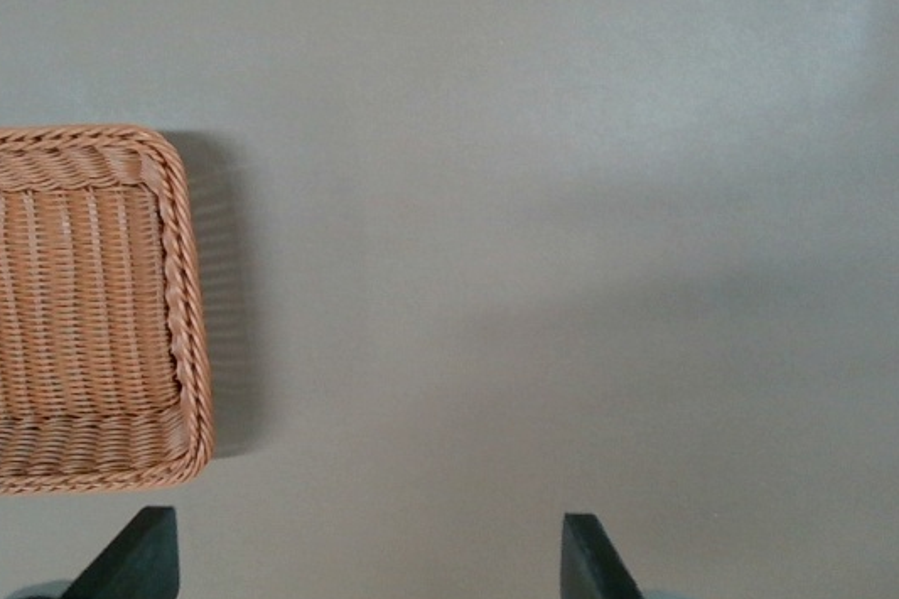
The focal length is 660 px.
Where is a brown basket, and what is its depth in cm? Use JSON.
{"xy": [188, 312], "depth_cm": 43.5}
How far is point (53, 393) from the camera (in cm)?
49.6
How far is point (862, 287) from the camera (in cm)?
52.5
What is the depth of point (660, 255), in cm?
51.1
